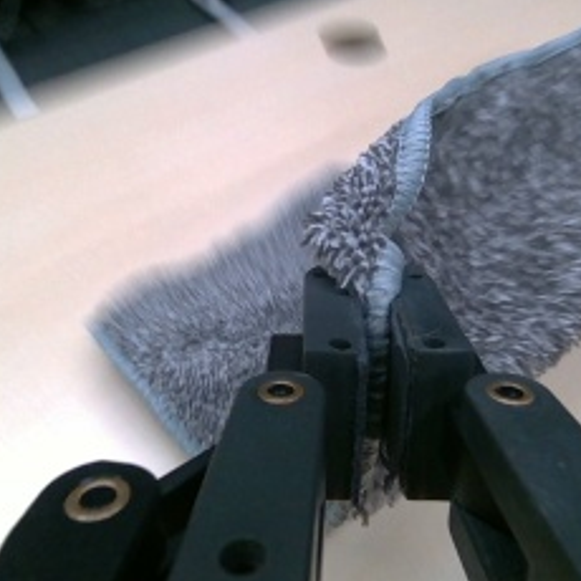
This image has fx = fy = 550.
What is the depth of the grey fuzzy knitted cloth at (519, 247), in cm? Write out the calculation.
True size: about 8.4 cm
Endpoints: (427, 100), (578, 339)
Size in the image = sqrt((578 - 427)^2 + (339 - 100)^2) = 283 px
Depth = focal length * true size / size in the image = 550 * 8.4 / 283 = 16.3 cm
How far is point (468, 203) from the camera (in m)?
0.164
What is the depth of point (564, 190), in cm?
16.9
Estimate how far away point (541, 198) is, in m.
0.168
